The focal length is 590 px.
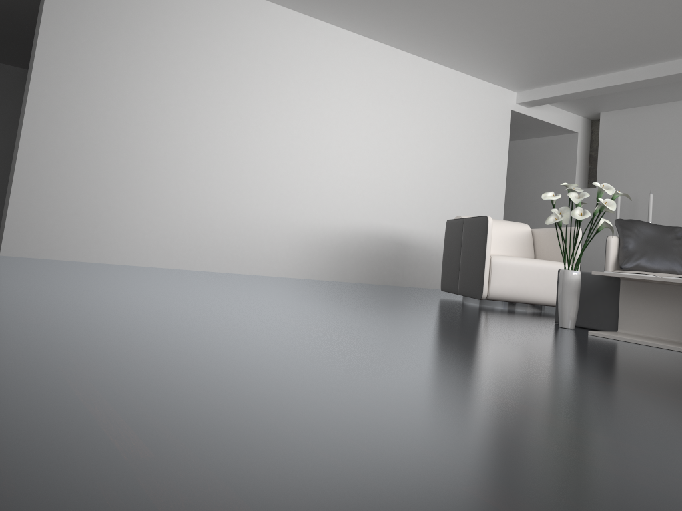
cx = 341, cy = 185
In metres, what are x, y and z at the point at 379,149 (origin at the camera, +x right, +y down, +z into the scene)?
(0.40, -0.37, 6.07)

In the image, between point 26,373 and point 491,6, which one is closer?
point 26,373

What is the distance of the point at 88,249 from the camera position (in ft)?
14.6

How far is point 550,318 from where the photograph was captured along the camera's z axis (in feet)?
12.5

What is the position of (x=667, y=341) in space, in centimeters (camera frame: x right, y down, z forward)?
(157, 75, 282)

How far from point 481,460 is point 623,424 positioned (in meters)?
0.46

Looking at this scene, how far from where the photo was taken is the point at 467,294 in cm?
441

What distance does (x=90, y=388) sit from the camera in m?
0.97

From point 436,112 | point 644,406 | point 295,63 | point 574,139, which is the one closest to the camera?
point 644,406

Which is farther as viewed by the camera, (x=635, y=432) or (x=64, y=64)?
(x=64, y=64)

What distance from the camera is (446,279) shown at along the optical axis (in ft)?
16.0

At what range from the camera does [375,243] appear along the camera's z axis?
19.7 feet

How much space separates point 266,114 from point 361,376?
13.9 ft

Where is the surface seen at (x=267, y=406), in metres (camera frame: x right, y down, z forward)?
(-0.12, 0.37, 0.97)

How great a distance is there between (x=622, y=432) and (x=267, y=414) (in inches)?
25.2

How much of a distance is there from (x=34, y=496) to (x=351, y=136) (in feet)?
17.6

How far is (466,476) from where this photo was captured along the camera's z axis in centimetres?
75

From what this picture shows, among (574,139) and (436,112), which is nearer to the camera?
(436,112)

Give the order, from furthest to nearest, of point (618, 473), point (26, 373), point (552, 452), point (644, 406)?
1. point (644, 406)
2. point (26, 373)
3. point (552, 452)
4. point (618, 473)

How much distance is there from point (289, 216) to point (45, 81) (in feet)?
7.52

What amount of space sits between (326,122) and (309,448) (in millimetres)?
5015

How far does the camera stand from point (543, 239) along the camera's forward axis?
189 inches

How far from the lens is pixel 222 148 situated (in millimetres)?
5091
